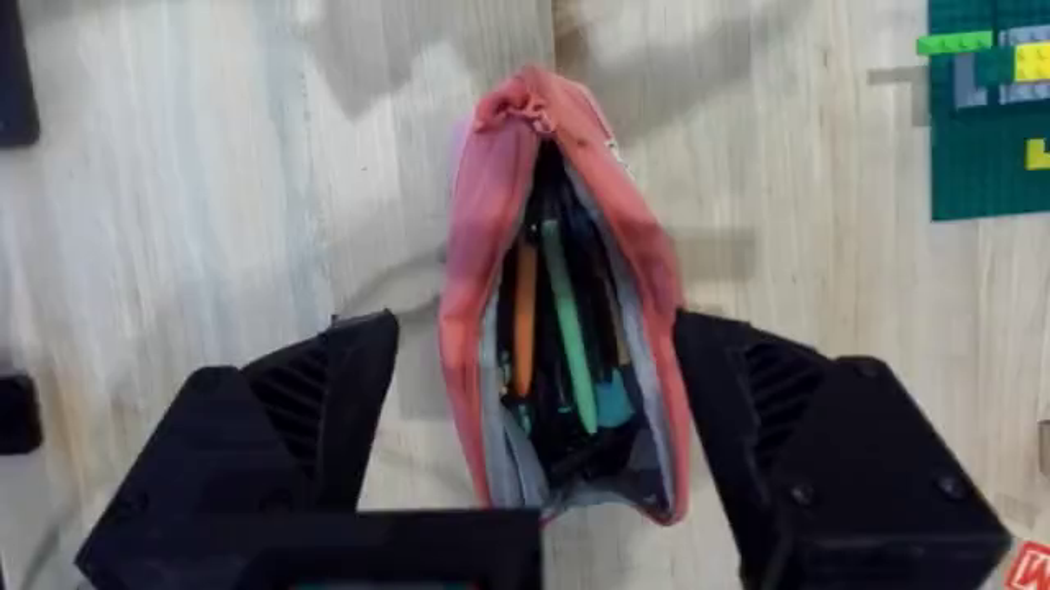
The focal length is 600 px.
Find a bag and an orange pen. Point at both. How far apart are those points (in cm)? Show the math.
Bag: pixel (563, 285), depth ≈ 30.3 cm
Orange pen: pixel (527, 248), depth ≈ 29.9 cm
Offset in the image plane ≈ 2.6 cm
Depth offset = 30.3 - 29.9 = 0.4 cm
Distance = √(offset in the image plane² + depth offset²) = √(2.6² + 0.4²) = 2.6 cm
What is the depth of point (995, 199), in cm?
33.1
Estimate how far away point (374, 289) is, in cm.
34.3
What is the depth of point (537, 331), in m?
0.32
